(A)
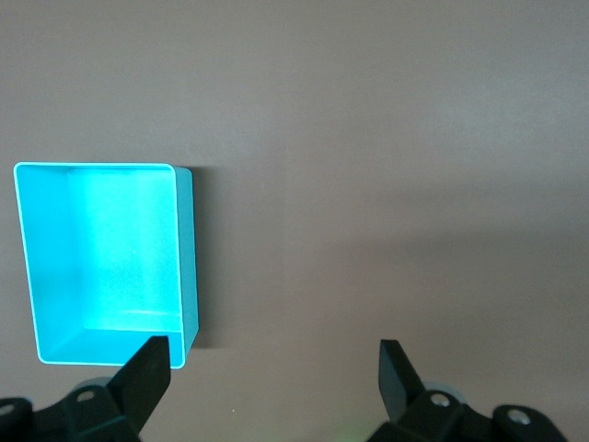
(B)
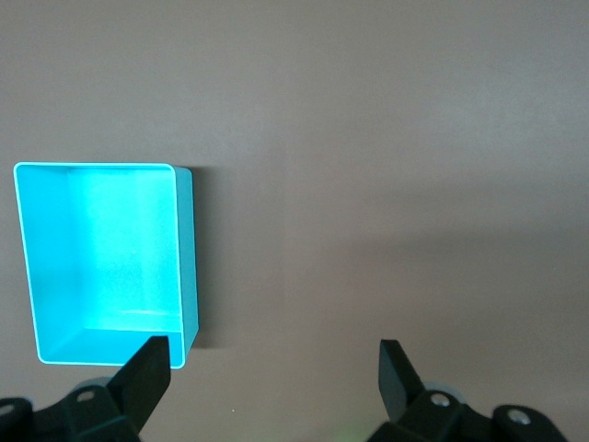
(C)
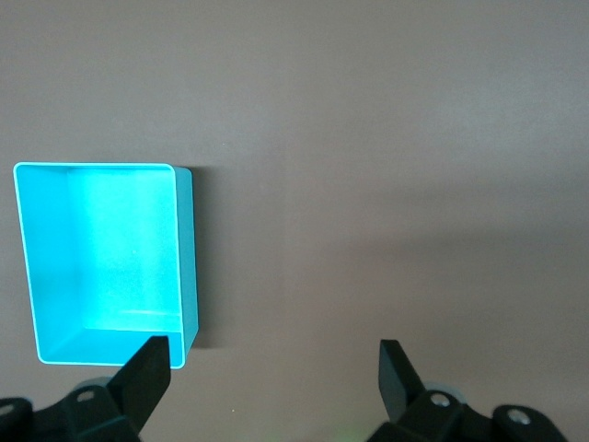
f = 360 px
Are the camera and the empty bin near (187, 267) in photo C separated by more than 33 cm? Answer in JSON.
{"result": true}
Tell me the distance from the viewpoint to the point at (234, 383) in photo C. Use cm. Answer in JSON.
{"result_cm": 67.2}
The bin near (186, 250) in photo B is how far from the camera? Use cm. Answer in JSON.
{"result_cm": 58.0}
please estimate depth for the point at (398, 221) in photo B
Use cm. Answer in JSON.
{"result_cm": 60.6}
